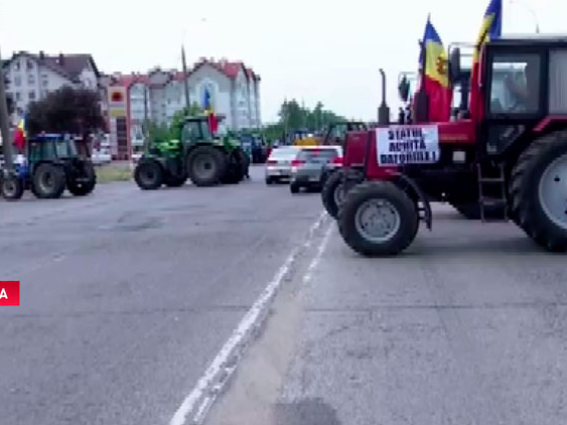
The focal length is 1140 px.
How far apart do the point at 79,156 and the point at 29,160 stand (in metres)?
2.01

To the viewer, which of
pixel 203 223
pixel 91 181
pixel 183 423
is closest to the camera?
pixel 183 423

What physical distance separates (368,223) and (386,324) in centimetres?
514

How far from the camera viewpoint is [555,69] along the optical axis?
14.9 meters

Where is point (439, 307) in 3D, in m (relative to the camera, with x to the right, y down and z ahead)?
(1.49, 0.91, 10.91)

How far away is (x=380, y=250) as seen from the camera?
1505 cm

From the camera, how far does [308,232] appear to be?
20015mm

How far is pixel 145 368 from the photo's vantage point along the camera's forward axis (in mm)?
8555

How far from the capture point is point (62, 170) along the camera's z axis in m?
40.5

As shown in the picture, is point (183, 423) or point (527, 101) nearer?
point (183, 423)

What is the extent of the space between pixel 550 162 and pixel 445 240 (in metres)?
2.78

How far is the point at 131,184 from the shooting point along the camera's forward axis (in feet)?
177

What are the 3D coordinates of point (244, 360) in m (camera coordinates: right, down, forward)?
(-0.30, 1.13, 8.73)

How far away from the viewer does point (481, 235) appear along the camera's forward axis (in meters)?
17.8

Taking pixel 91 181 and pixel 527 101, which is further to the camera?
pixel 91 181

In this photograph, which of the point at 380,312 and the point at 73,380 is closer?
the point at 73,380

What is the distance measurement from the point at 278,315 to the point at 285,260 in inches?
190

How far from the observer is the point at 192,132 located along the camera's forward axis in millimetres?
44377

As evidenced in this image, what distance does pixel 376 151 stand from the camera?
15414 millimetres

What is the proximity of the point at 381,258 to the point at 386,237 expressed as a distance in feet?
0.95

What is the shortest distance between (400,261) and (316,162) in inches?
810

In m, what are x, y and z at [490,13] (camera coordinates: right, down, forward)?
(3.05, -2.92, 16.75)

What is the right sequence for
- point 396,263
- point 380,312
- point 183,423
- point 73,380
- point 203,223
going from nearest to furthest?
point 183,423 < point 73,380 < point 380,312 < point 396,263 < point 203,223
